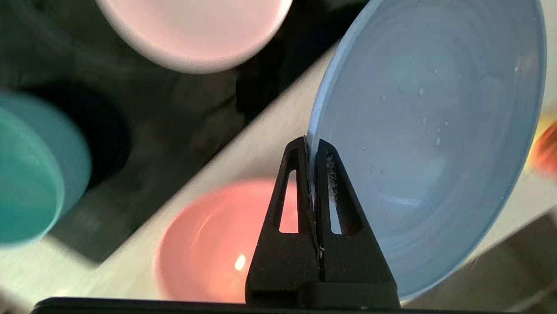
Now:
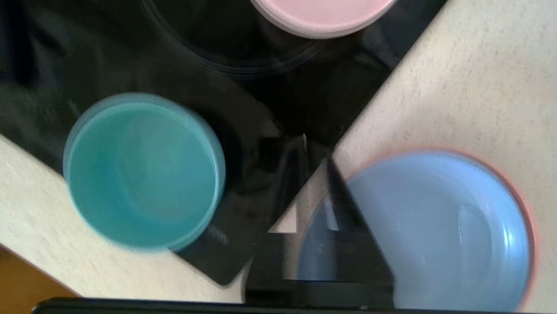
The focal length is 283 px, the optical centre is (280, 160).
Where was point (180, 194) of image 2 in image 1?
[45, 179]
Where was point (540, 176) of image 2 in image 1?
hidden
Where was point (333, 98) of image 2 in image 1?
[220, 106]
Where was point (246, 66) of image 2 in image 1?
[123, 55]
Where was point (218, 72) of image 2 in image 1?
[90, 56]
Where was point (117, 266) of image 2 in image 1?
out of view
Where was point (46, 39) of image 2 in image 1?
out of view
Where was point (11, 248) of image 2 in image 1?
out of view
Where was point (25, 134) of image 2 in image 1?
out of view
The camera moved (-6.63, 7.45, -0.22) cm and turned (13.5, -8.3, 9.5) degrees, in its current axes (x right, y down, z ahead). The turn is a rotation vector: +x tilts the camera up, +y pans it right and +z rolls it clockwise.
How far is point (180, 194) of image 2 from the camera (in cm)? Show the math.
Same point in image 1: (45, 179)
Lens distortion: small
Without the rotation = (45, 179) rotated by (-13.5, 8.3, -9.5) degrees = (107, 277)
Disparity in y = 277 - 194 = 83 px
Pixels from centre = 277 - 160 = 117 px
Depth = (focal length · move down - pixels from centre · move ahead) / disparity = (283 · 7.45 - 117 · (-0.22)) / 83 = (2108.35 - (-25.74)) / 83 = 2134.09 / 83 = 25.7 cm
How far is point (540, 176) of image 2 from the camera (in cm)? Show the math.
Same point in image 1: hidden, so can't triangulate
Depth by eye ≈ 26.8 cm
